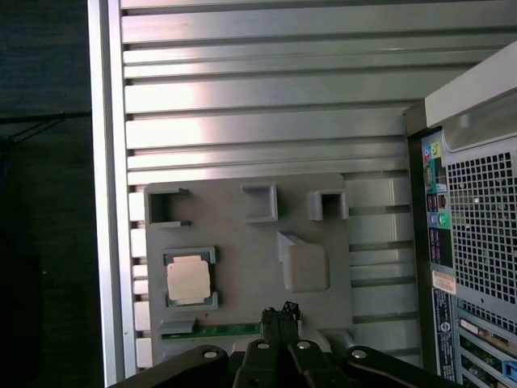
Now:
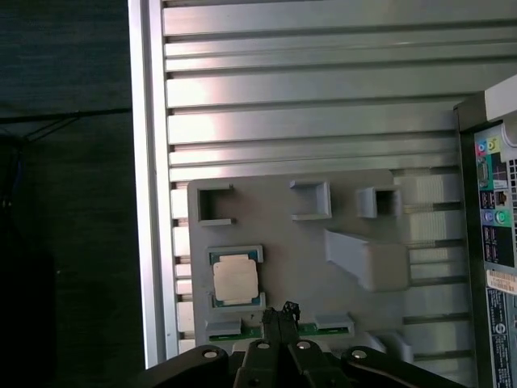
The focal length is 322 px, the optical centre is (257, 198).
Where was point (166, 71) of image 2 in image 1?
[124, 78]
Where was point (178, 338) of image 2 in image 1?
[135, 336]
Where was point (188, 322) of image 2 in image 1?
[145, 321]
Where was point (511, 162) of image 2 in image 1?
[449, 166]
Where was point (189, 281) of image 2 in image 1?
[146, 282]
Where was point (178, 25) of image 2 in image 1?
[138, 33]
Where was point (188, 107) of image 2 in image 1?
[146, 112]
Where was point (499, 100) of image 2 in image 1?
[436, 108]
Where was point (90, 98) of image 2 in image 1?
[76, 99]
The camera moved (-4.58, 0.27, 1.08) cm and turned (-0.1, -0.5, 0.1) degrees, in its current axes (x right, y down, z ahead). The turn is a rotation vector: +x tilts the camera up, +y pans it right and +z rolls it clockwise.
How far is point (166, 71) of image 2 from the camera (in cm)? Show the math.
In image 1: (124, 78)
Lens distortion: small
Without the rotation = (124, 78) rotated by (0.1, 0.5, -0.1) degrees = (127, 78)
Parallax in x = 127 − 166 = -39 px
Pixels from centre = 127 − 257 = -130 px
Depth = (focal length × move right − pixels from centre × move ahead) ÷ parallax = (322 × (-4.58) − (-130) × 1.08) ÷ (-39) = (-1474.76 − (-140.4)) ÷ (-39) = -1334.36 ÷ (-39) = 34.2 cm
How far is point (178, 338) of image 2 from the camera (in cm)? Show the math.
In image 1: (135, 336)
Lens distortion: small
Without the rotation = (135, 336) rotated by (0.1, 0.5, -0.1) degrees = (139, 335)
Parallax in x = 139 − 178 = -39 px
Pixels from centre = 139 − 257 = -118 px
Depth = (focal length × move right − pixels from centre × move ahead) ÷ parallax = (322 × (-4.58) − (-118) × 1.08) ÷ (-39) = (-1474.76 − (-127.44)) ÷ (-39) = -1347.32 ÷ (-39) = 34.5 cm
